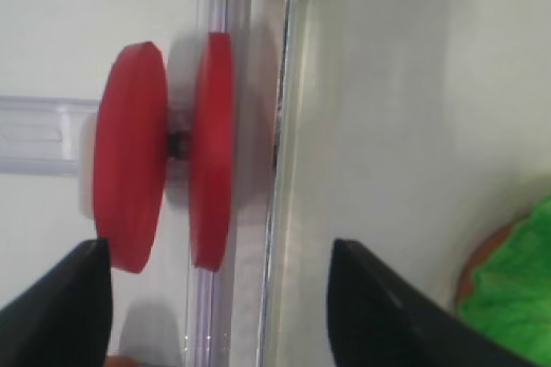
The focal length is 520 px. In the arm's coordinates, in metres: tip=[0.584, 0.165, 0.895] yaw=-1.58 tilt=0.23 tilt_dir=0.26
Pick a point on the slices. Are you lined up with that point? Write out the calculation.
Slices: pixel (131, 165)
Going straight down, the gripper lands at: (224, 218)
Offset right in the image ≈ -0.028 m
Offset up in the image ≈ 0.015 m
Image right, in the arm's axes = (cos(yaw), sin(yaw)) = (cos(-1.58), sin(-1.58)) = (-0.009, -1.000)
Image up, in the arm's axes = (-sin(yaw), cos(yaw)) = (1.000, -0.009)
Move = offset right * image right + offset up * image up = -0.028 * (-0.009, -1.000) + 0.015 * (1.000, -0.009) = (0.015, 0.028) m
Target = tip + move = (0.584, 0.165) + (0.015, 0.028) = (0.599, 0.193) m
Distance to move = sqrt(0.015^2 + 0.028^2) = 0.032 m
Lined up (within 0.02 m)? 0.032 >= 0.02, so no
